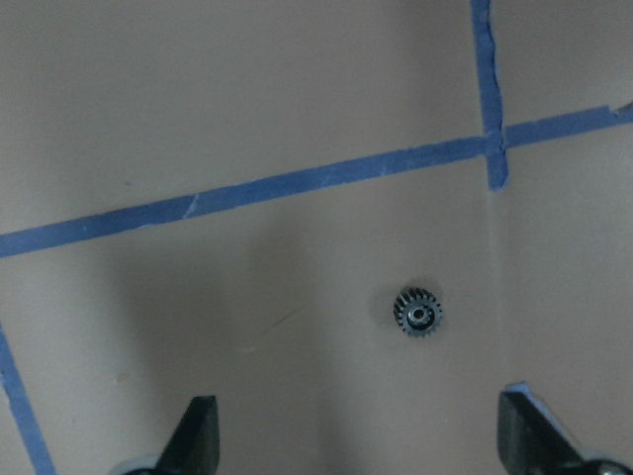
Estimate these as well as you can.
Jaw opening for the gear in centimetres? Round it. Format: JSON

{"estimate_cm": 2}

